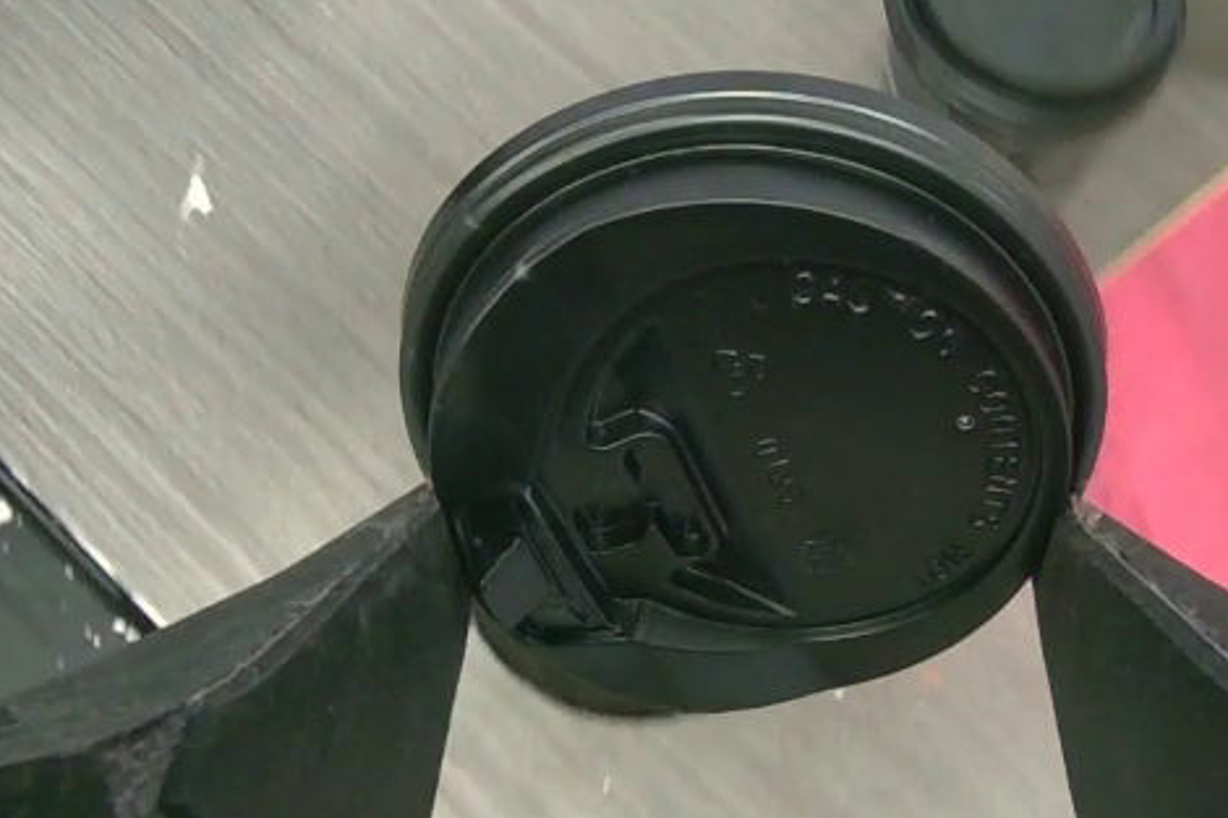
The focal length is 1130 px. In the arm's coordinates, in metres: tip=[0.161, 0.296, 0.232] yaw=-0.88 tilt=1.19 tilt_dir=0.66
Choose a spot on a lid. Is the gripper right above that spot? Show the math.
Lid: pixel (748, 359)
Going straight down, the gripper lands at: (755, 522)
Offset right in the picture ~ -0.004 m
Offset up in the picture ~ 0.011 m
Picture right, in the arm's axes = (cos(yaw), sin(yaw)) = (cos(-0.88), sin(-0.88)) = (0.637, -0.771)
Picture up, in the arm's axes = (-sin(yaw), cos(yaw)) = (0.771, 0.637)
Move = offset right * picture right + offset up * picture up = -0.004 * (0.637, -0.771) + 0.011 * (0.771, 0.637) = (0.006, 0.010) m
Target = tip + move = (0.161, 0.296) + (0.006, 0.010) = (0.167, 0.306) m
Distance to move = sqrt(0.006**2 + 0.010**2) = 0.012 m
Lined up (within 0.02 m)? 0.012 < 0.02, so yes
